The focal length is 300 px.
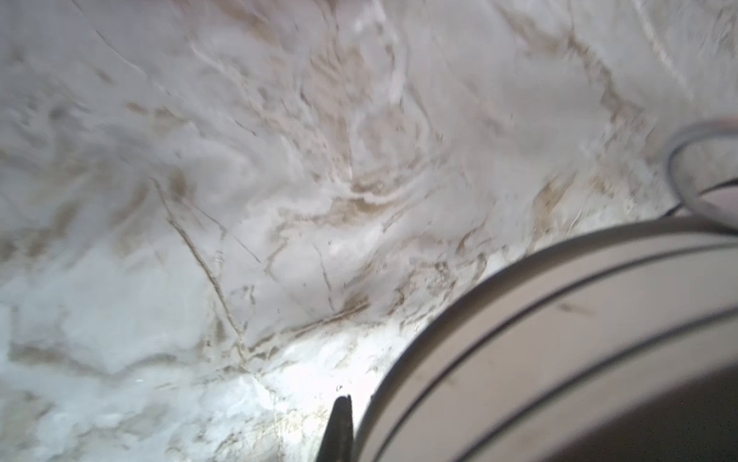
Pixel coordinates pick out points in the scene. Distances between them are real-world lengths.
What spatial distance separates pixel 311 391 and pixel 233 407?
0.151ft

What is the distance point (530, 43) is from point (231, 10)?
220mm

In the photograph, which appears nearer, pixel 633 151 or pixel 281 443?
pixel 281 443

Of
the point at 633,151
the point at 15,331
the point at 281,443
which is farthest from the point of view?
the point at 633,151

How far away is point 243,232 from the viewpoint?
0.176 metres

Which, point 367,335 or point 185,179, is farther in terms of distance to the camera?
point 367,335

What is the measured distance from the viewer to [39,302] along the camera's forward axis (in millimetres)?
145

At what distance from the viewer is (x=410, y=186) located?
213mm

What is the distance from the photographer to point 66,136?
5.84 inches

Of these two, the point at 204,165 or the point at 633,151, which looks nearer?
the point at 204,165

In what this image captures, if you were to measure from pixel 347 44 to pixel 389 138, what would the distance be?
6.0 cm

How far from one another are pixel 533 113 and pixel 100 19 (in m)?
0.284

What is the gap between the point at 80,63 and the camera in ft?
0.494

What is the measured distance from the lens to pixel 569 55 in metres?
0.263

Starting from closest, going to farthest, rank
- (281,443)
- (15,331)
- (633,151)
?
(15,331), (281,443), (633,151)

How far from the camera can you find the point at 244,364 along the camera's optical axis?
17.7cm

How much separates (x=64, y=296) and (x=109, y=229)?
37 millimetres

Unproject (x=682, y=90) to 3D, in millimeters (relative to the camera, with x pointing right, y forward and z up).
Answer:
(318, 318, 133)

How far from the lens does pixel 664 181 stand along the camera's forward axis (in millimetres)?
311

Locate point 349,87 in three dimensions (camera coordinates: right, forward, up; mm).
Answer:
(-13, 197, 85)

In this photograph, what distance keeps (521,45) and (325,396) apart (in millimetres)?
283

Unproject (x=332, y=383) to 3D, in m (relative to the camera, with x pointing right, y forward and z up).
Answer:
(-0.024, 0.195, -0.093)

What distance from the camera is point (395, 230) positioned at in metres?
0.209
